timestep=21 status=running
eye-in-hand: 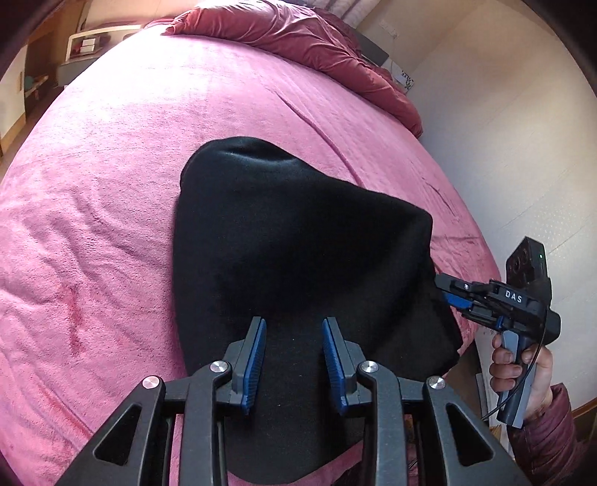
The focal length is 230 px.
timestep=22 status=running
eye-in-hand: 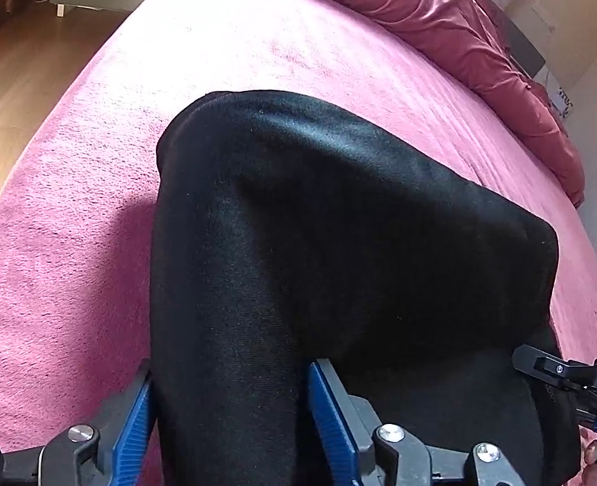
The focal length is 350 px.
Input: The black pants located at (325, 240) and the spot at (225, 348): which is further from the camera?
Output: the black pants located at (325, 240)
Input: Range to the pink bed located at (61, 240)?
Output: about 145 mm
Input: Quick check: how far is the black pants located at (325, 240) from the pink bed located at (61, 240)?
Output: about 130 mm
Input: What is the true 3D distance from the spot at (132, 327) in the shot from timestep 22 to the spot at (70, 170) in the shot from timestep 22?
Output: about 105 mm
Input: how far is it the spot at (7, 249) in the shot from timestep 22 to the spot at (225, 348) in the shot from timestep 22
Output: about 134 mm
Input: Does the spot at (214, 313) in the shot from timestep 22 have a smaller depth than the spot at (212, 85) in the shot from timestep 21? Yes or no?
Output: yes
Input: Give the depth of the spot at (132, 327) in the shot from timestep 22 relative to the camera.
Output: about 142 mm
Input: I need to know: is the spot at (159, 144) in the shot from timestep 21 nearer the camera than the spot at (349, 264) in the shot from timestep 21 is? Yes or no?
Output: no
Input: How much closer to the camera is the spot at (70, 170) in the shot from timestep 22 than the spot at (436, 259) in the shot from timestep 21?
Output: 238 mm
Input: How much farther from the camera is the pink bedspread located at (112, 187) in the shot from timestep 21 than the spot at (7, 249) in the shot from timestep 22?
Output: 23 mm
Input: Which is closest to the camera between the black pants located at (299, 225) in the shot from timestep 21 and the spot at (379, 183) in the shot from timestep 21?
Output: the black pants located at (299, 225) in the shot from timestep 21
